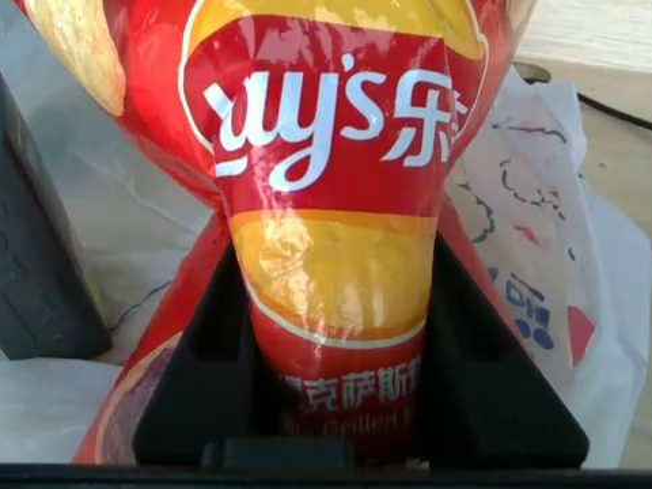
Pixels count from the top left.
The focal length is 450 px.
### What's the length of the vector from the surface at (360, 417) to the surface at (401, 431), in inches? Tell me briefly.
About 0.4 inches apart.

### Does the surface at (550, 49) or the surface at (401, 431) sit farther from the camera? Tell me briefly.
The surface at (550, 49), it's more distant.

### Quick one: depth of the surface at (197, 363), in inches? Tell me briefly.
Maybe 2.9 inches.

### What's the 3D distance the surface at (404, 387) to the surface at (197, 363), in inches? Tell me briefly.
Close to 1.4 inches.

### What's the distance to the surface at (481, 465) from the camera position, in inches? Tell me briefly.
Roughly 2.5 inches.

